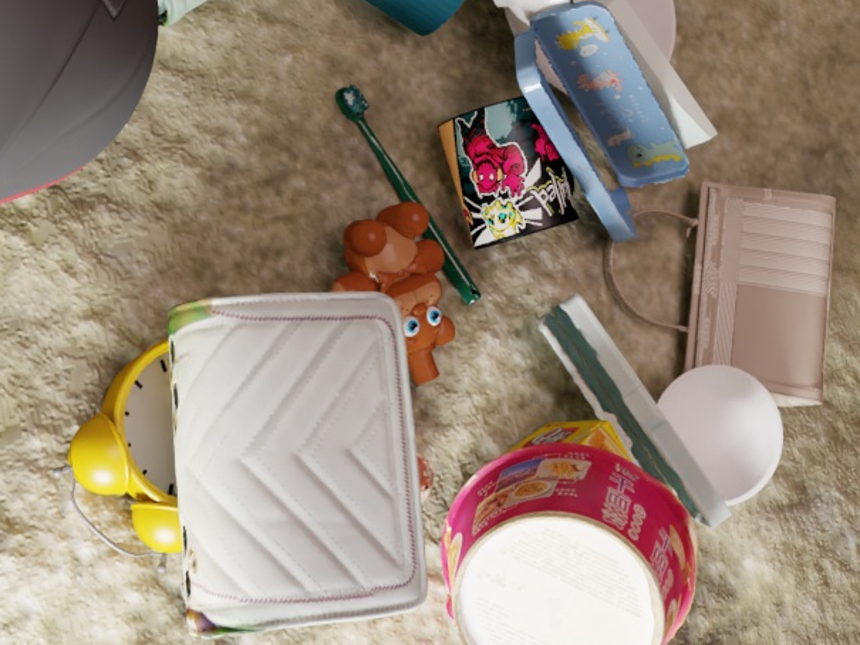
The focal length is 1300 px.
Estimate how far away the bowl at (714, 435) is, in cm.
104.3
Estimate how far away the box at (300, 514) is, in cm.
88.0
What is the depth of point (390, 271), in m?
0.898
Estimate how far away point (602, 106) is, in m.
0.951
